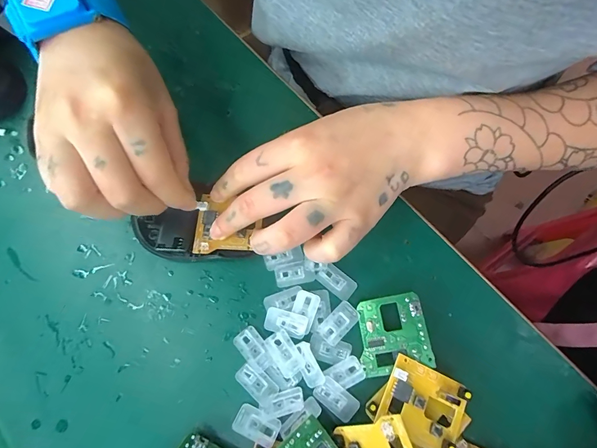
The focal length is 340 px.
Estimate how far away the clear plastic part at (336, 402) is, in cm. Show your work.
Opposite edges: (318, 385), (353, 416)
Real size ≈ 2.9 cm
Apparent size = sqrt((353 - 318)^2 + (416 - 385)^2) = 47 px
Depth = focal length * real size / apparent size = 340 * 2.9 / 47 = 21.0 cm
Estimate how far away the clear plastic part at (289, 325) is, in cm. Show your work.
Opposite edges: (265, 317), (307, 329)
Real size ≈ 2.9 cm
Apparent size = sqrt((307 - 265)^2 + (329 - 317)^2) = 44 px
Depth = focal length * real size / apparent size = 340 * 2.9 / 44 = 22.4 cm
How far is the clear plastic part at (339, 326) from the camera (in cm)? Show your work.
Opposite edges: (354, 308), (323, 339)
Real size ≈ 2.9 cm
Apparent size = sqrt((354 - 323)^2 + (339 - 308)^2) = 44 px
Depth = focal length * real size / apparent size = 340 * 2.9 / 44 = 22.4 cm
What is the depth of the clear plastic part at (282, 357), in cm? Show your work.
Opposite edges: (272, 334), (297, 374)
Real size ≈ 3.0 cm
Apparent size = sqrt((297 - 272)^2 + (374 - 334)^2) = 47 px
Depth = focal length * real size / apparent size = 340 * 3.0 / 47 = 21.7 cm
